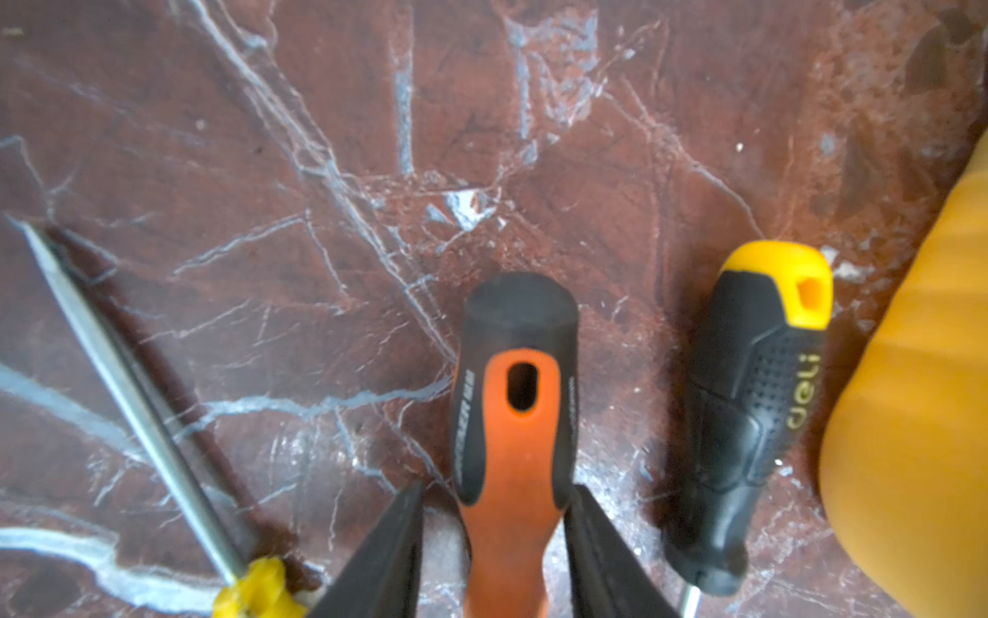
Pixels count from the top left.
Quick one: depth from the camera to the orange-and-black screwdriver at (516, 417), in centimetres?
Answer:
Around 6.7 centimetres.
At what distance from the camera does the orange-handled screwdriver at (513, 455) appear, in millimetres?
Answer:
Around 68 millimetres.
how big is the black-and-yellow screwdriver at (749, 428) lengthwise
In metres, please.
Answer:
Around 0.086 metres.
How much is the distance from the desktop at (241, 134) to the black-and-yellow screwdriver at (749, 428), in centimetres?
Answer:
Around 13.8 centimetres.
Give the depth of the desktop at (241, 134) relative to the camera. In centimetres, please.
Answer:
Around 8.3 centimetres.
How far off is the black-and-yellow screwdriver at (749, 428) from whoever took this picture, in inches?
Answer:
Around 3.2 inches.
